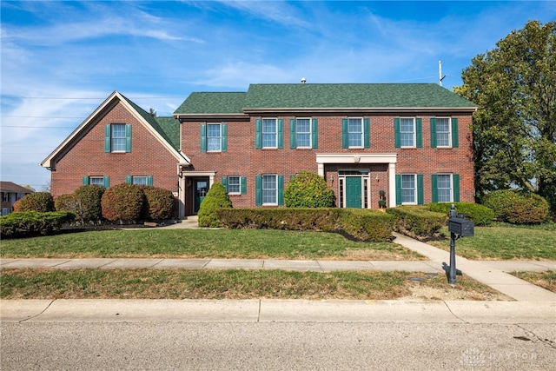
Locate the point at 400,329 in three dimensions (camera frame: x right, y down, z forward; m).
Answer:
(1.73, 2.04, 4.58)

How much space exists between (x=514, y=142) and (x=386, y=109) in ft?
23.4

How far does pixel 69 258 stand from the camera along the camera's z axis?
29.5ft

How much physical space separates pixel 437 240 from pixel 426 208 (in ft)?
14.0

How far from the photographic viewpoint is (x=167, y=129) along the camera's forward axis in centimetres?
2327

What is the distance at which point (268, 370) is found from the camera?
3.49 metres

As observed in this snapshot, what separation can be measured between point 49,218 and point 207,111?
1071 cm

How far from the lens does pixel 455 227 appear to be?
21.0 feet

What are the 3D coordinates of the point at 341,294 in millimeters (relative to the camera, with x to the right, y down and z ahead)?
(1153, 1960, 5828)

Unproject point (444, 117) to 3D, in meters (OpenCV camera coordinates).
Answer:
(10.35, -4.21, 20.08)

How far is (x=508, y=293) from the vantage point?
237 inches

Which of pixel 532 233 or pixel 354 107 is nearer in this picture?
pixel 532 233

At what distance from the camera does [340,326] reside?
4.71 metres

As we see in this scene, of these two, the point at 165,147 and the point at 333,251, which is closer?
the point at 333,251

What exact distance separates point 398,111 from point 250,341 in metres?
18.8

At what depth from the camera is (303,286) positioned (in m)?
6.22

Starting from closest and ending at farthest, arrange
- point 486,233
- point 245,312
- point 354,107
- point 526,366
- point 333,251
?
point 526,366 → point 245,312 → point 333,251 → point 486,233 → point 354,107

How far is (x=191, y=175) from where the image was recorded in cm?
2022

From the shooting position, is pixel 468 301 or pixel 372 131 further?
pixel 372 131

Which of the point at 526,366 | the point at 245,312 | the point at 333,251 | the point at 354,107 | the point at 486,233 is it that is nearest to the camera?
the point at 526,366

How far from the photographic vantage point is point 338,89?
74.0 feet

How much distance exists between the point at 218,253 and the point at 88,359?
223 inches

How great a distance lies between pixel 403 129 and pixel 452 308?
1661 cm
